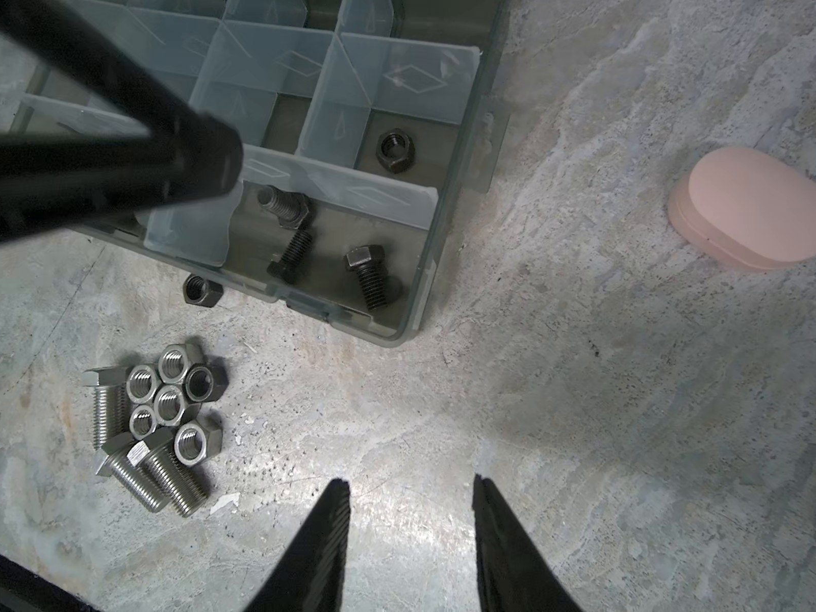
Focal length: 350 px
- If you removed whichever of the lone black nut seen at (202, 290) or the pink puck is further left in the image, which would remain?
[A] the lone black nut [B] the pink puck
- B
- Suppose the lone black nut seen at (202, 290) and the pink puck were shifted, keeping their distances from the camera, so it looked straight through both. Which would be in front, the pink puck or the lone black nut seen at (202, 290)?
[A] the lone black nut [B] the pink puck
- B
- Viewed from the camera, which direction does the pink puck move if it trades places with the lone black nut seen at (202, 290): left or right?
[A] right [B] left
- B
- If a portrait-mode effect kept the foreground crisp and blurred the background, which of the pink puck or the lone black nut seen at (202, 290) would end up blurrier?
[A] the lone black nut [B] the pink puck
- A
